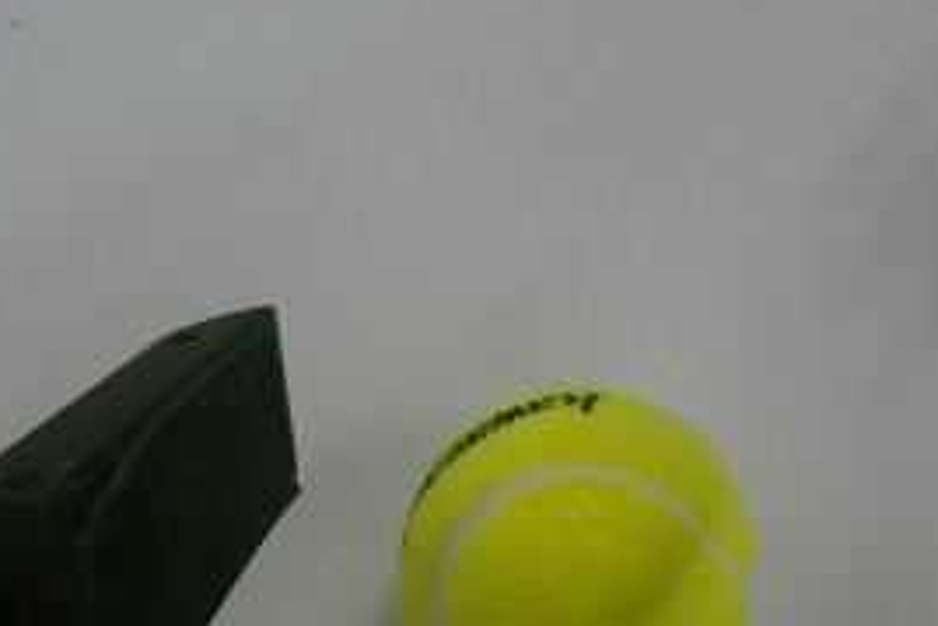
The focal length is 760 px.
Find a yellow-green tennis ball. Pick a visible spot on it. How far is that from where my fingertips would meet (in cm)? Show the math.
Where the fingertips would meet: pixel (652, 335), depth ~ 11.2 cm
Yellow-green tennis ball: pixel (575, 554), depth ~ 11.7 cm
Ahead = object depth - fingertip depth = 11.7 - 11.2 = 0.5 cm
Right of the fingertips ~ -1.1 cm
Down from the fingertips ~ 3.4 cm
Distance = sqrt(ahead**2 + right**2 + down**2) = sqrt(0.5**2 + (-1.1)**2 + 3.4**2) = 3.6 cm
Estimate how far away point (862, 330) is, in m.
0.240
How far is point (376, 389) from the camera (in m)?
0.191
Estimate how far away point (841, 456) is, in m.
0.214
